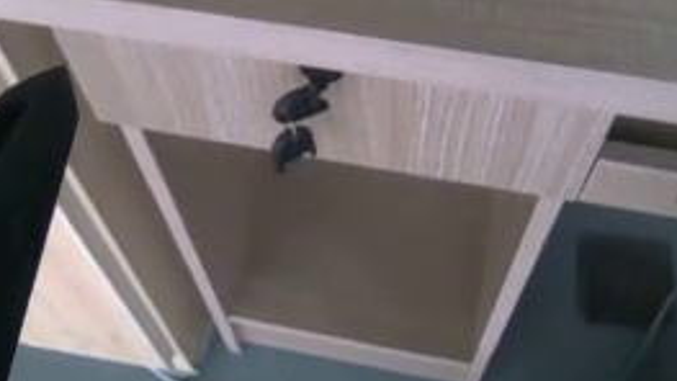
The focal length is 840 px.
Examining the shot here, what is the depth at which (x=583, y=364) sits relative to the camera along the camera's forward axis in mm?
948

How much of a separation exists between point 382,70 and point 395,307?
0.545 meters

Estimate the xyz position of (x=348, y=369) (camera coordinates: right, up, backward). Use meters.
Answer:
(0.010, -0.196, -0.950)

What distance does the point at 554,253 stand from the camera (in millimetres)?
1010

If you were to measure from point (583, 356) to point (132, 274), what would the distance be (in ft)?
1.710

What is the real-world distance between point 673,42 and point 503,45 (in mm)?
69

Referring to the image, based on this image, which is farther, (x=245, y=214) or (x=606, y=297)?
(x=606, y=297)

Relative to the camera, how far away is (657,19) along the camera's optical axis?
13.76 inches

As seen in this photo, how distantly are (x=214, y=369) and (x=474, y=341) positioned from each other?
0.988 ft

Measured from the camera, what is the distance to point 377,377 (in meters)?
0.947

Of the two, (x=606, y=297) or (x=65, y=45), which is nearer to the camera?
(x=65, y=45)

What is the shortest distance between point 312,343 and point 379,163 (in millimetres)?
473

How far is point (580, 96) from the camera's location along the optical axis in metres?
0.350

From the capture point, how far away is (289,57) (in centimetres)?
36.6

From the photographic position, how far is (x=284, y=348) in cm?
95.8

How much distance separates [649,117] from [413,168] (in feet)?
0.474

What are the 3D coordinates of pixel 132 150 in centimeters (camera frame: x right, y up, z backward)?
(-14.8, 2.8, -59.9)

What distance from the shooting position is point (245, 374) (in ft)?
3.116

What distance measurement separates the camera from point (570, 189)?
454mm

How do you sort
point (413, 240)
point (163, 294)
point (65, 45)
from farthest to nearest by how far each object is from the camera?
point (413, 240) > point (163, 294) > point (65, 45)

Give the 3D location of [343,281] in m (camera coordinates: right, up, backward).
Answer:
(0.004, -0.094, -0.887)

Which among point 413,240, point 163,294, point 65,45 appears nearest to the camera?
point 65,45
